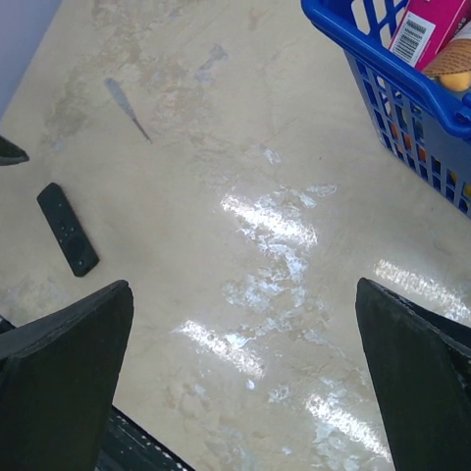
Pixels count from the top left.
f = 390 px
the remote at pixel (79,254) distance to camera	504 millimeters
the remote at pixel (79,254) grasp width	40 millimeters
